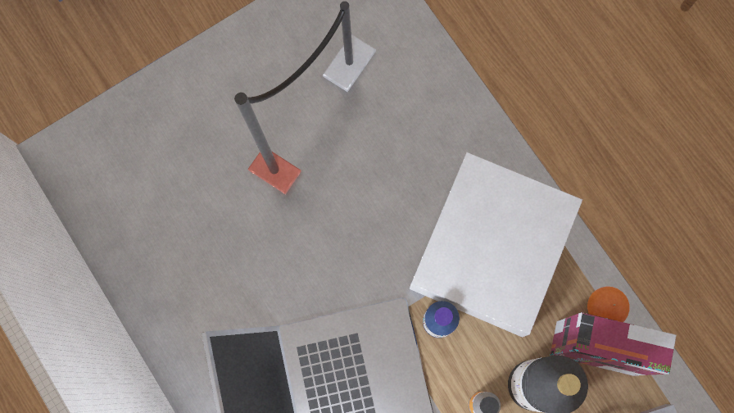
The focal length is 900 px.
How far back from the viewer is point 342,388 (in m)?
1.57

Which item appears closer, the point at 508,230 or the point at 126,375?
the point at 126,375

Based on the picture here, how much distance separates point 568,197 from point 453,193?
0.20m

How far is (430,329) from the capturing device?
151.8cm

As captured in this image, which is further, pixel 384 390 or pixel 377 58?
pixel 377 58

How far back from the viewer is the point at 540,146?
101.20 inches

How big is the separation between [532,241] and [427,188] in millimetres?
224

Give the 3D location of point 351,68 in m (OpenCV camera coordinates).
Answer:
(-0.030, -0.260, 1.686)

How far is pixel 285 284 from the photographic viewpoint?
5.319 ft

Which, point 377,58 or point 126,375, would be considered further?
point 377,58

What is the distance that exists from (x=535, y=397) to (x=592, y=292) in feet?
1.01

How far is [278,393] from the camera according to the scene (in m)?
1.53

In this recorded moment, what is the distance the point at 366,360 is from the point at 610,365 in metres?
0.42

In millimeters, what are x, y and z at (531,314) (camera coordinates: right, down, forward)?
(279, 183, 1522)

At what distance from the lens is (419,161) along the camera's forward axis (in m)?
1.66

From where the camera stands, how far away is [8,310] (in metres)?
1.09

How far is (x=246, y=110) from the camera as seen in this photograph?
4.169ft

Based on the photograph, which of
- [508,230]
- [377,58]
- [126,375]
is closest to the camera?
[126,375]

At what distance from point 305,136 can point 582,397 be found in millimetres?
693

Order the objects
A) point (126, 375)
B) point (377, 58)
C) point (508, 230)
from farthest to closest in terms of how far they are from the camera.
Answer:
point (377, 58) → point (508, 230) → point (126, 375)

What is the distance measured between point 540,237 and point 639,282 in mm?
1059

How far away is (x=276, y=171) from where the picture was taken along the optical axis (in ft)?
5.37

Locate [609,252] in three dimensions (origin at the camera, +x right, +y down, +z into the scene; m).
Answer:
(0.678, 0.130, 2.507)
